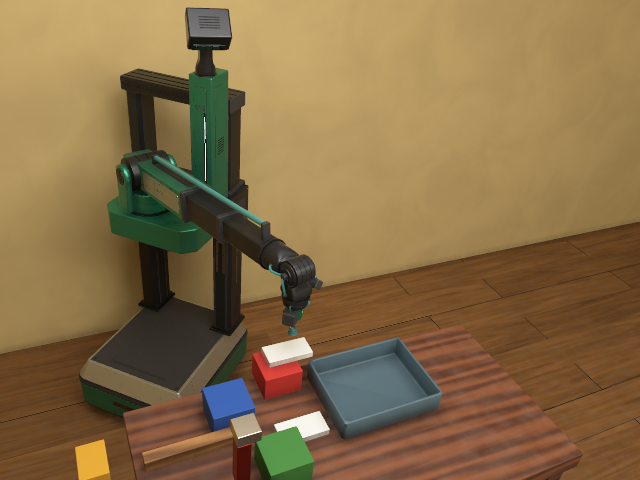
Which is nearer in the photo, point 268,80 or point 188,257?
point 268,80

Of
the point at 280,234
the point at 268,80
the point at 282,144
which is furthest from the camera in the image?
the point at 280,234

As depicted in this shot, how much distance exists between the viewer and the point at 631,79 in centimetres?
329.9

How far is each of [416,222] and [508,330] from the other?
0.751 m

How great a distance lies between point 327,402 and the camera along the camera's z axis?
139.9 cm

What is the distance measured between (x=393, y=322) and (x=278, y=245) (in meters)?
1.691

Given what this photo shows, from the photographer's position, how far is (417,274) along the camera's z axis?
10.901 ft

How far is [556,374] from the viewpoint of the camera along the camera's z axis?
2.729m

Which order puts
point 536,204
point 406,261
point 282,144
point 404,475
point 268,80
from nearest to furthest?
point 404,475 → point 268,80 → point 282,144 → point 406,261 → point 536,204

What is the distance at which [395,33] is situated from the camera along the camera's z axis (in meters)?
2.496

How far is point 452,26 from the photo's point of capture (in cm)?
260.0

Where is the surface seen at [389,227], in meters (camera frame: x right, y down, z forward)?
(0.379, -0.068, 3.110)

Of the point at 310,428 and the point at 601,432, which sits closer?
the point at 310,428

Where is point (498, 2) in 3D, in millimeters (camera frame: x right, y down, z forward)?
(825, -1098, 2636)

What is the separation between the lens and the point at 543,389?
8.653 ft

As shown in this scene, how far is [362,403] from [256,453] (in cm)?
31.6

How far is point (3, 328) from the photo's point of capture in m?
2.456

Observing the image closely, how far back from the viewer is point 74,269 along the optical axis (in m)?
2.449

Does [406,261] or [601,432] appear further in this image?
[406,261]

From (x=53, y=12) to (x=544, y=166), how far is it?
8.815 ft

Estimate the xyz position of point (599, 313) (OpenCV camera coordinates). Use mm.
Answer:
(1553, 408, 3168)

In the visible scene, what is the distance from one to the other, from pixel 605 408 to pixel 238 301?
5.628 feet

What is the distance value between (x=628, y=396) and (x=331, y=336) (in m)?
1.409
